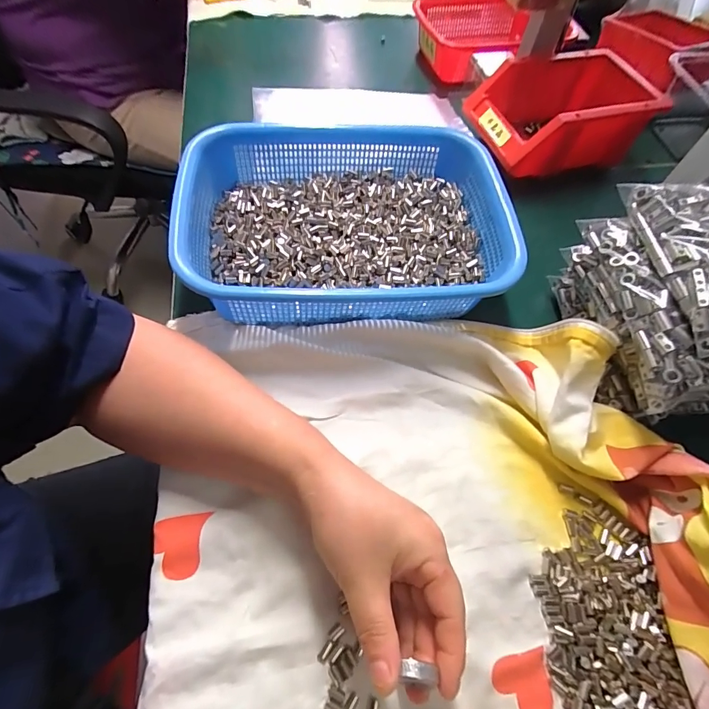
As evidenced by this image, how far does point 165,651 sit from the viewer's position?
0.809ft

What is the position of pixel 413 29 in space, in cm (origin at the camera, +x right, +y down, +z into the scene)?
(9.7, -53.8, 66.7)

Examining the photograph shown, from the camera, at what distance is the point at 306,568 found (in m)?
0.273

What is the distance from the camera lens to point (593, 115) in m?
0.429

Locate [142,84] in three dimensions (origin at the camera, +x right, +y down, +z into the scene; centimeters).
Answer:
(-44.9, -57.2, 84.1)

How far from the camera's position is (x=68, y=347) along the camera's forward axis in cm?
23.8

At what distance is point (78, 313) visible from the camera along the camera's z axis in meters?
0.248

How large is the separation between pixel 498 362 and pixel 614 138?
0.347 m

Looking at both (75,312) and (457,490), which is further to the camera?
(457,490)

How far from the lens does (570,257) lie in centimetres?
35.6

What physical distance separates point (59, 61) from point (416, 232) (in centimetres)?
86.1

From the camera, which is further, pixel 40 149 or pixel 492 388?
pixel 40 149

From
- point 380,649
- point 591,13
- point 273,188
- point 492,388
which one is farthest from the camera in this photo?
point 591,13

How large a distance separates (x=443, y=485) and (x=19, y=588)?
267 mm

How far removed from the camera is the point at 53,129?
0.890 m

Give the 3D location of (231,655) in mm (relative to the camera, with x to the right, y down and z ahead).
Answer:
(-77, 187, 246)

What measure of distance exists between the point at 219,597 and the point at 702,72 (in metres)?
0.861

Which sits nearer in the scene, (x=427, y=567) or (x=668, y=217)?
(x=427, y=567)

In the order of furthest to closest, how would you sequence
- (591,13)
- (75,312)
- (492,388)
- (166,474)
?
1. (591,13)
2. (492,388)
3. (166,474)
4. (75,312)

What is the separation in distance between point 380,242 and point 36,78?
2.878 feet

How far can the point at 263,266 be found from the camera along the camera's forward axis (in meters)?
0.360

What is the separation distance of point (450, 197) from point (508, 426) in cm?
24.2

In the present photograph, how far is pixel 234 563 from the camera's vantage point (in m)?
0.272
